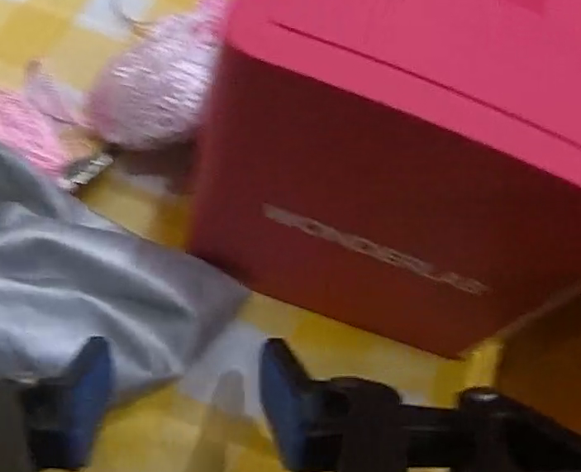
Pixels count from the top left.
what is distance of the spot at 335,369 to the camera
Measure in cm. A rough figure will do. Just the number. 21
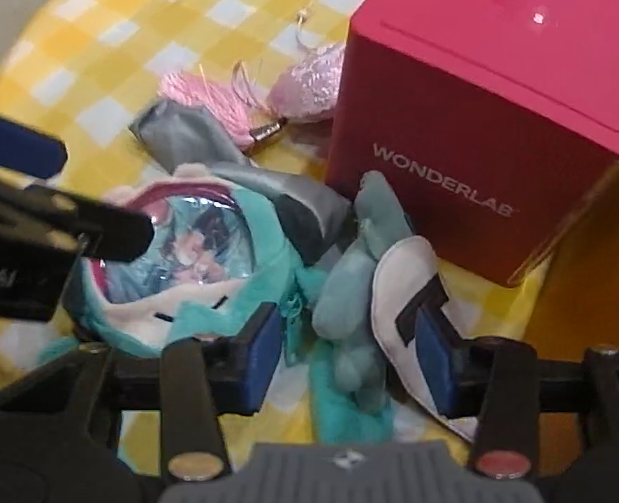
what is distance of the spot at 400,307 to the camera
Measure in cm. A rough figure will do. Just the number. 20
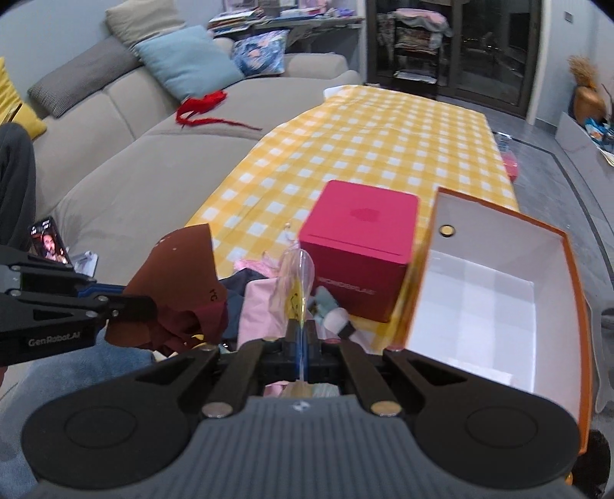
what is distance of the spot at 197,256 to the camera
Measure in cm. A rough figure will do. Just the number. 21
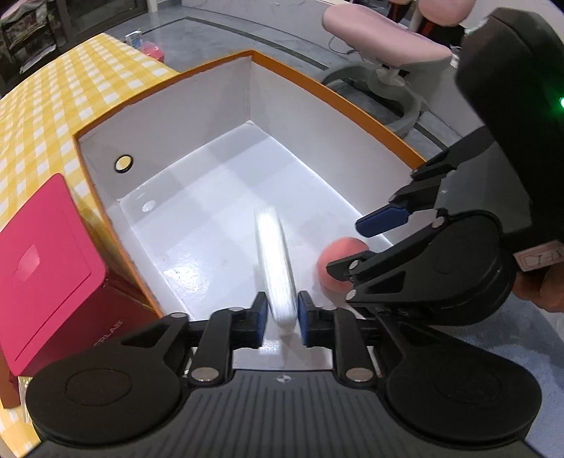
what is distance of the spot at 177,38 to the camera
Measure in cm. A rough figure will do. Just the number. 124
